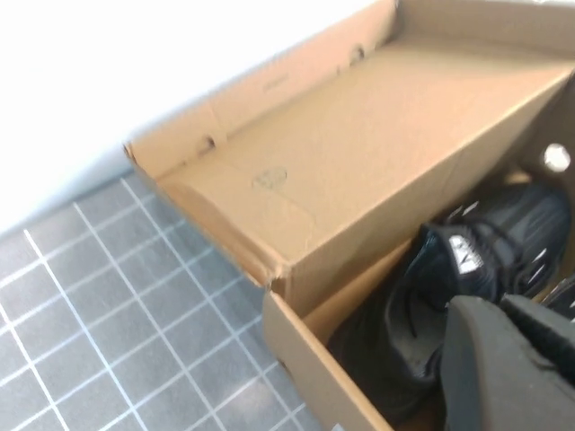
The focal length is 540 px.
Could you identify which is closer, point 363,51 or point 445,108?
point 445,108

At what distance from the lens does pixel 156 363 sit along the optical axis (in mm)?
461

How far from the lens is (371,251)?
1.512 feet

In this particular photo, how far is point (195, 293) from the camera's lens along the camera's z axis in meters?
0.49

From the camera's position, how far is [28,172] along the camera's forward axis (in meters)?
0.47

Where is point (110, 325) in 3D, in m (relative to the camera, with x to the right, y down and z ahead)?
(-0.151, 0.085, 0.476)

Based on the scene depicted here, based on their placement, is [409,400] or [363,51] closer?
[409,400]

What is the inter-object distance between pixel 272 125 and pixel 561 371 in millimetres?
451

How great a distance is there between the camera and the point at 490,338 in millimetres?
89

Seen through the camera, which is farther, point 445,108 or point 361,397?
point 445,108

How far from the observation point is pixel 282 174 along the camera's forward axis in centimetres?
44.2

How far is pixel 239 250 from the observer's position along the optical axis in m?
0.38

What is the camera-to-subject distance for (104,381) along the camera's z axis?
1.490 ft

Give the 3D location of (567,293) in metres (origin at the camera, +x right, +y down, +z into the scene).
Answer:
(0.233, 0.054, 0.453)

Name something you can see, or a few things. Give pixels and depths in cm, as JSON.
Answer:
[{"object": "sneaker", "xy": [485, 252], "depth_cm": 42.4}, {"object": "box", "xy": [359, 135], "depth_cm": 45.7}]

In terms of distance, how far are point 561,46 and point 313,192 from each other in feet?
0.81

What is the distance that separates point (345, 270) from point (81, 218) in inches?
10.19

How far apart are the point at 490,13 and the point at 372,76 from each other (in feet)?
0.38
